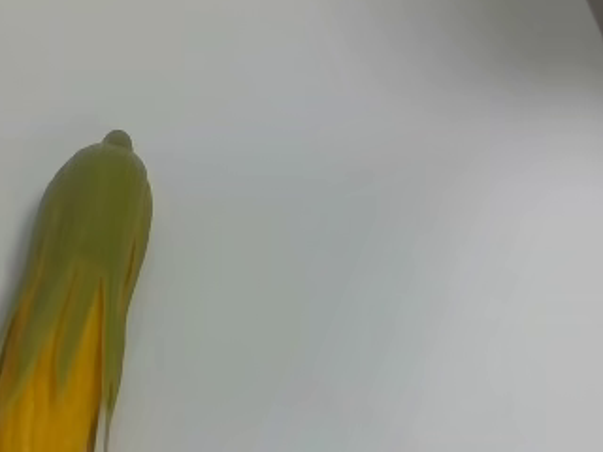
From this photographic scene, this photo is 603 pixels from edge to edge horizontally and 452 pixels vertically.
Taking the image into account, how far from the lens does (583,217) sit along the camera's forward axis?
554 millimetres

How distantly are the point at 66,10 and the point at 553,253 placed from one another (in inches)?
11.21

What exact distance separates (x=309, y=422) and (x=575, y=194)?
0.192m

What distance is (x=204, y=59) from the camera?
60.2 cm

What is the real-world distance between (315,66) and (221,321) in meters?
0.182

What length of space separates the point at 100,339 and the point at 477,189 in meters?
0.217

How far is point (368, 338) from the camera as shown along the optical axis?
0.487m

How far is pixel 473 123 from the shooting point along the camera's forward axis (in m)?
0.593

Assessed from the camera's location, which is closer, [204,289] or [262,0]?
[204,289]

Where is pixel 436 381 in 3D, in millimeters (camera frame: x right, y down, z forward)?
(56, 64, 475)

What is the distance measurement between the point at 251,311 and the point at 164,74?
0.526 ft

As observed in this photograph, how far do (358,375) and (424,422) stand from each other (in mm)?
33

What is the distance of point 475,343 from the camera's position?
49.3cm

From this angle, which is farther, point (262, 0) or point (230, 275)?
point (262, 0)

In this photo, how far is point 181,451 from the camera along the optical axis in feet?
1.428

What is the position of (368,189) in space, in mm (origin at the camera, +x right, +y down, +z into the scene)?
(32, -17, 551)

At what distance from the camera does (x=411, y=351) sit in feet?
1.591

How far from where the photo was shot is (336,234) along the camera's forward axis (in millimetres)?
528

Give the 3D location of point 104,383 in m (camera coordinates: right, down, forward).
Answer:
(-0.074, 0.059, 0.422)

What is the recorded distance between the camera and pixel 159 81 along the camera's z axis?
1.921 ft

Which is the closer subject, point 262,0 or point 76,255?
point 76,255
